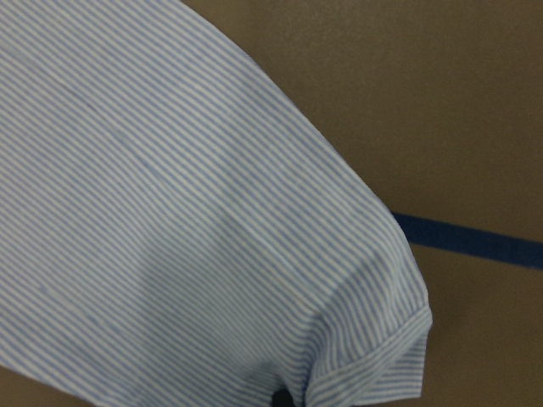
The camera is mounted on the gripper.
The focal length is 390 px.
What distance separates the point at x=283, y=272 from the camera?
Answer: 5.4 inches
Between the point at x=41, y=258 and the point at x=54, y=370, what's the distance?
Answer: 1.6 inches
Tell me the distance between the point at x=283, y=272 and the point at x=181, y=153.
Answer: 2.2 inches
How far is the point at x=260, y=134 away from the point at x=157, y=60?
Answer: 1.8 inches
